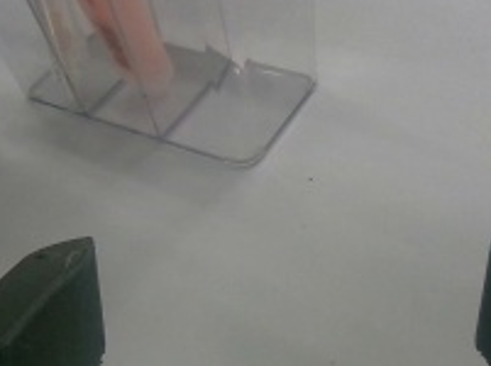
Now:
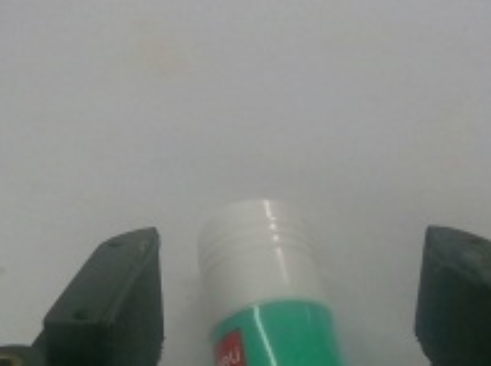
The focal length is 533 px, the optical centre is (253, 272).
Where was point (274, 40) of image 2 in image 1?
out of view
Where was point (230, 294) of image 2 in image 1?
out of view
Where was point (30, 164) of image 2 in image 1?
out of view
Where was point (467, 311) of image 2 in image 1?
on the gripper
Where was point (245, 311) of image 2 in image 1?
out of view
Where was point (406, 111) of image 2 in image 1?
out of view
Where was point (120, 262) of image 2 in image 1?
on the gripper
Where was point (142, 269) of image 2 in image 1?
on the gripper
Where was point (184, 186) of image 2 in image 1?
out of view
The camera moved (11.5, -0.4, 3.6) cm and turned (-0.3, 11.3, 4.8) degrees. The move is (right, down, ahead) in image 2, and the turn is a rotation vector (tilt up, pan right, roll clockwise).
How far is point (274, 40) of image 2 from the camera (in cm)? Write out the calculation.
Same point in image 1: out of view, so can't triangulate
Depth by eye ≈ 18.9 cm
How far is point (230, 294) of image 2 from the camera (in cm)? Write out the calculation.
Same point in image 1: out of view, so can't triangulate
Depth by eye ≈ 10.6 cm
